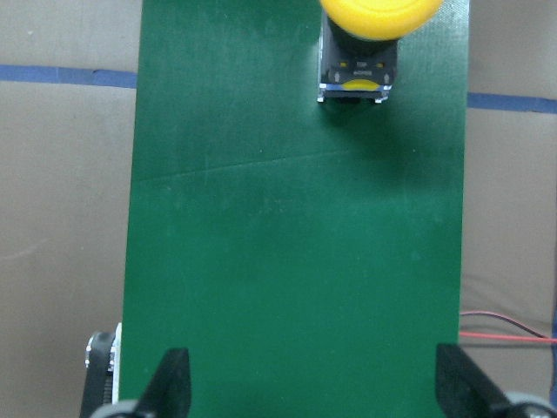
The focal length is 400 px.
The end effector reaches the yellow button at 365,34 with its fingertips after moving 0.014 m to the right, 0.114 m up and 0.026 m back.
